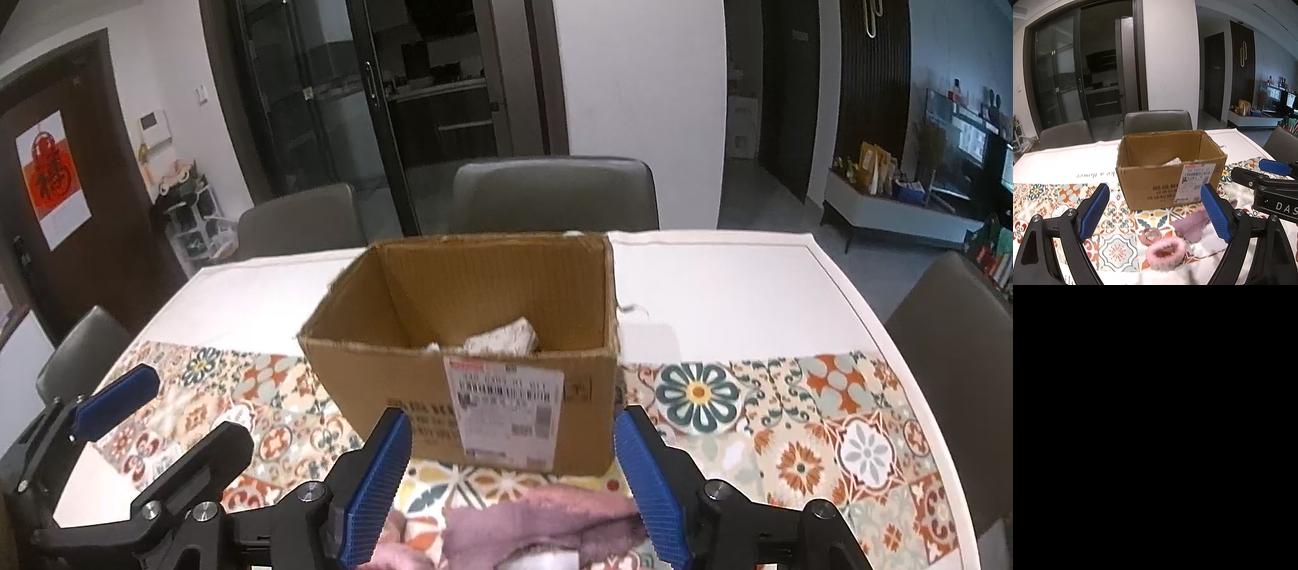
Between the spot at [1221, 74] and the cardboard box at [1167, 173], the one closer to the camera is the cardboard box at [1167, 173].
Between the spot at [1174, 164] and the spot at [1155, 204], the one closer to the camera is the spot at [1174, 164].
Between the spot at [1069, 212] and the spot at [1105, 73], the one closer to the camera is the spot at [1069, 212].
